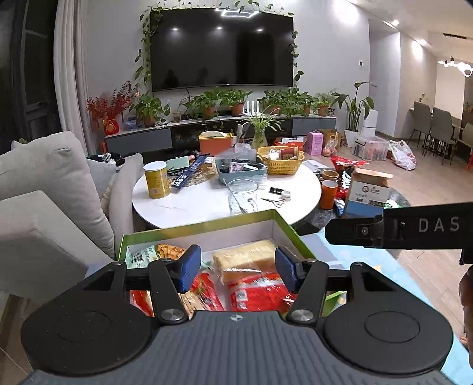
- farther one between the round white table located at (206, 201) and the green-rimmed cardboard box located at (206, 227): The round white table.
- camera range to the yellow can located at (156, 184): 743 mm.
- the yellow can located at (156, 184) length estimate: 133 mm.
